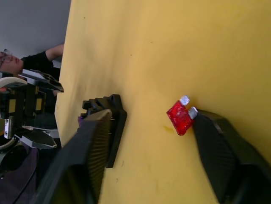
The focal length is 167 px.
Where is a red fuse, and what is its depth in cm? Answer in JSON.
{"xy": [181, 117], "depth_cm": 9.6}
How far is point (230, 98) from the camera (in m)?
0.08
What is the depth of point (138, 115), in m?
0.14
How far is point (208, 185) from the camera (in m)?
0.08
